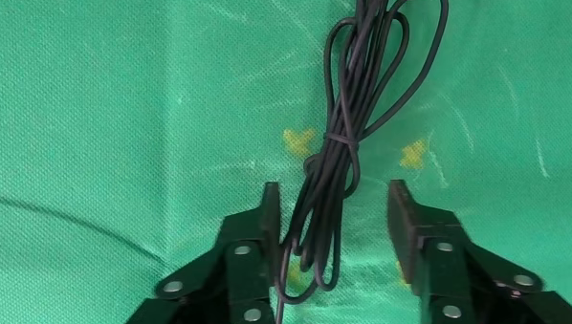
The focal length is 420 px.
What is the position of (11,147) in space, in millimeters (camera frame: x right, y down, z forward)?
(-104, -5, 164)

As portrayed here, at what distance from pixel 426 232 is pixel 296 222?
64 mm

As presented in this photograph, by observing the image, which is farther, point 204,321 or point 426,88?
point 426,88

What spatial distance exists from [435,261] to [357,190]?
0.259 feet

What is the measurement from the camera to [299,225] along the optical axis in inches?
6.93

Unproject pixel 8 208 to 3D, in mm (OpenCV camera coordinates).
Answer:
(-107, 18, 165)

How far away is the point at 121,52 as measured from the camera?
16.7cm

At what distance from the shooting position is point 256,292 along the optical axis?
102 millimetres

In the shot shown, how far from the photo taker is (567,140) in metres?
0.203

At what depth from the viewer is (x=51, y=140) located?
166 millimetres

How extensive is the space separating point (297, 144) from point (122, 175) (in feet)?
0.237

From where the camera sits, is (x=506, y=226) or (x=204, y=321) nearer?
(x=204, y=321)

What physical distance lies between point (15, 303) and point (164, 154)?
0.083m

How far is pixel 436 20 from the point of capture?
7.37 inches

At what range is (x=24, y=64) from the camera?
16.2 cm

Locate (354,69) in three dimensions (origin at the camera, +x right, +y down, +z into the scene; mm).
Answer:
(28, -37, 169)

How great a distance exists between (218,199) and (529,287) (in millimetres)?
120

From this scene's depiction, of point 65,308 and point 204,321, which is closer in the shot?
point 204,321

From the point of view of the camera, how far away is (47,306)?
170 millimetres

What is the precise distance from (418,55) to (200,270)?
0.135m

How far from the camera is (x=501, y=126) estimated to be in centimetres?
19.7
